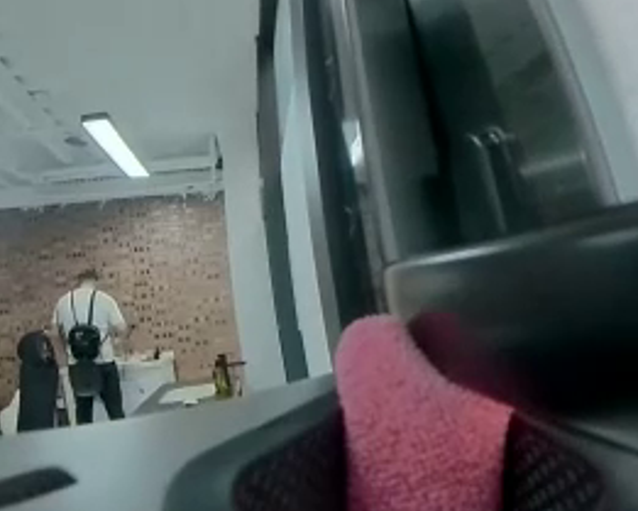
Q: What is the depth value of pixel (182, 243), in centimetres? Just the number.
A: 367.5
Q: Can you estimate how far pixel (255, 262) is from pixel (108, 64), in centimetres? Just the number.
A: 162.7
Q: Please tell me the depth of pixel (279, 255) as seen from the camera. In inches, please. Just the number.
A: 69.3
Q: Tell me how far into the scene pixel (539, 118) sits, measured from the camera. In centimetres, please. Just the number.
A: 9.3
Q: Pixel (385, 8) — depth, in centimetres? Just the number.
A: 15.4
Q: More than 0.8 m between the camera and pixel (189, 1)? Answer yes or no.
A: yes
